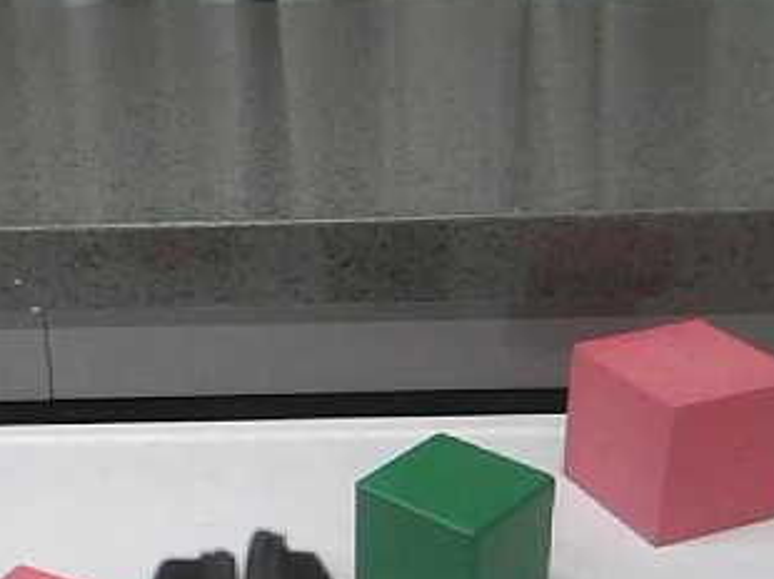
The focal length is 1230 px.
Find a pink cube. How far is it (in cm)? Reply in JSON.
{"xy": [687, 413], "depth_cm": 43.9}
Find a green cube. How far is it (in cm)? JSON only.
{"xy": [453, 517], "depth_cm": 39.3}
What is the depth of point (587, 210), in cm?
51.7
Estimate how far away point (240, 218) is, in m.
0.525
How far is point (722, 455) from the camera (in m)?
0.452
